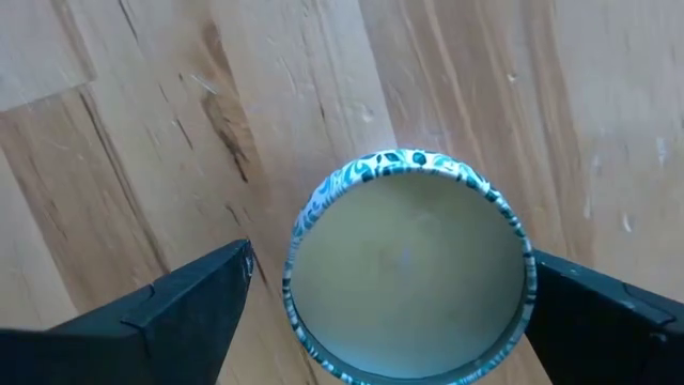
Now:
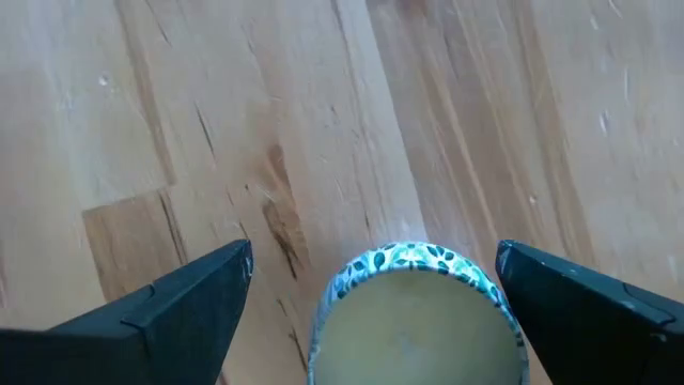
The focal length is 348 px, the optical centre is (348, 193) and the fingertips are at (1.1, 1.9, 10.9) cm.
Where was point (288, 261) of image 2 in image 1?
[235, 163]
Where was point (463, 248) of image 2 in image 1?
[432, 138]
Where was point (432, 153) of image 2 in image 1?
[396, 28]
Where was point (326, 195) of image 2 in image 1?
[274, 82]
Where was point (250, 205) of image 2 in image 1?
[187, 99]
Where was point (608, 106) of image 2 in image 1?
out of view
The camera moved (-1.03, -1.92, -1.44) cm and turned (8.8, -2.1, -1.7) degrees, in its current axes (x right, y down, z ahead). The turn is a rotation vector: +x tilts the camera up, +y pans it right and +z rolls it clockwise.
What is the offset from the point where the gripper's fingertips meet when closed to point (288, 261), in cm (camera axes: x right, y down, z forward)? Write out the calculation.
In image 1: (235, 163)
Lens distortion: small
With the camera's turn undone = (235, 163) rotated by (-8.8, 2.1, 1.7) degrees = (249, 213)
Parallax in y = 213 − 261 = -48 px
Pixels from centre = 213 − 193 = 20 px
Depth = (focal length × move down − pixels from centre × move ahead) / parallax = (348 × (-1.92) − 20 × (-1.44)) / (-48) = (-668.16 − (-28.8)) / (-48) = -639.36 / (-48) = 13.3 cm
Right of the camera = (x − centre x) × depth / focal length = (288 − 348) × 13.3 / 348 = -2.3 cm
Down from the camera = (y − centre y) × depth / focal length = (261 − 193) × 13.3 / 348 = 2.6 cm
Offset = (right, down, depth) − fingertips = (-2.3, 2.6, 13.3) − (1.1, 1.9, 10.9) = (-3.4, 0.7, 2.4) cm
Between the fingers? no
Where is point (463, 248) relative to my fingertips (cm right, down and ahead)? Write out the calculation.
In image 1: (432, 138)
Lens distortion: small
With the camera's turn undone = (432, 138) rotated by (-8.8, 2.1, 1.7) degrees = (445, 194)
Parallax in y = 194 − 248 = -54 px
Pixels from centre = 194 − 193 = 1 px
Depth = (focal length × move down − pixels from centre × move ahead) / parallax = (348 × (-1.92) − 1 × (-1.44)) / (-54) = (-668.16 − (-1.44)) / (-54) = -666.72 / (-54) = 12.3 cm
Right of the camera = (x − centre x) × depth / focal length = (463 − 348) × 12.3 / 348 = 4.1 cm
Down from the camera = (y − centre y) × depth / focal length = (248 − 193) × 12.3 / 348 = 1.9 cm
Offset = (right, down, depth) − fingertips = (4.1, 1.9, 12.3) − (1.1, 1.9, 10.9) = (3.0, 0.0, 1.4) cm
Between the fingers? maybe
